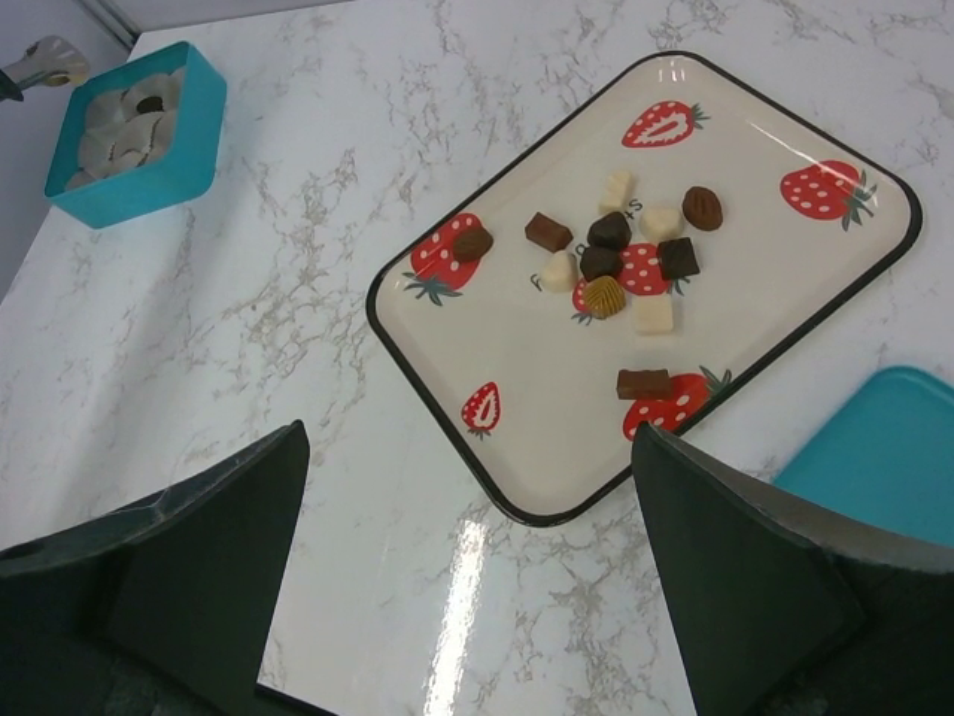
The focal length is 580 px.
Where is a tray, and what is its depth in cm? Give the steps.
Position in the image: (512, 366)
Opposite edges: (441, 424), (811, 125)
Size in the image = √((811 - 441)² + (424 - 125)²) = 476 px
Actual size ≈ 35.3 cm
Distance = focal length × actual size / size in the image = 580 × 35.3 / 476 = 43.0 cm
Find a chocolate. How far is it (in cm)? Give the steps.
Position in the image: (544, 231)
Opposite edges: (529, 223), (567, 244)
Size in the image = √((567 - 529)² + (244 - 223)²) = 43 px
Actual size ≈ 3.5 cm
Distance = focal length × actual size / size in the image = 580 × 3.5 / 43 = 47.2 cm
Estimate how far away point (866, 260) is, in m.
0.389
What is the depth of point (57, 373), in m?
0.618
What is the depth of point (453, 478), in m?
0.434
